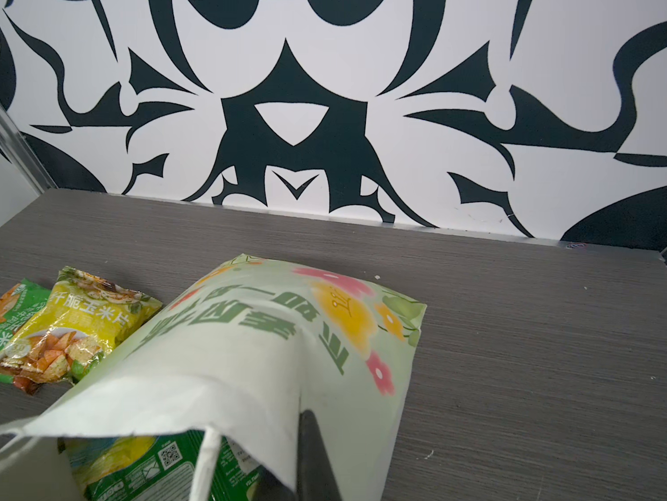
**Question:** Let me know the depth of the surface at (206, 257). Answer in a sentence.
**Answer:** The surface at (206, 257) lies at roughly 46.9 centimetres from the camera.

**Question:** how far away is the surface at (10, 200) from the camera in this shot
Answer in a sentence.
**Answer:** The picture puts the surface at (10, 200) at a depth of 57.4 centimetres.

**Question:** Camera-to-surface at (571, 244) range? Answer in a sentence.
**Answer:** The range from the camera to the surface at (571, 244) is 51.5 centimetres.

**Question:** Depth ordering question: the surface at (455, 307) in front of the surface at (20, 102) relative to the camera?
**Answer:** Yes

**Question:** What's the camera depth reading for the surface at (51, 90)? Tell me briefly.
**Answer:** The depth of the surface at (51, 90) is 48.9 centimetres.

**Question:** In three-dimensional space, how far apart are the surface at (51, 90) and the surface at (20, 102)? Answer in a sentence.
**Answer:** Going straight from the surface at (51, 90) to the surface at (20, 102) covers 9.2 centimetres.

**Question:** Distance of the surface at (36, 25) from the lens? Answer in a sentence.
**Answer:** Relative to the camera, the surface at (36, 25) sits at a depth of 42.3 centimetres.

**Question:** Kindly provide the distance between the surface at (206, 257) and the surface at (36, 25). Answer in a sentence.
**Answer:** Going straight from the surface at (206, 257) to the surface at (36, 25) covers 42.6 centimetres.

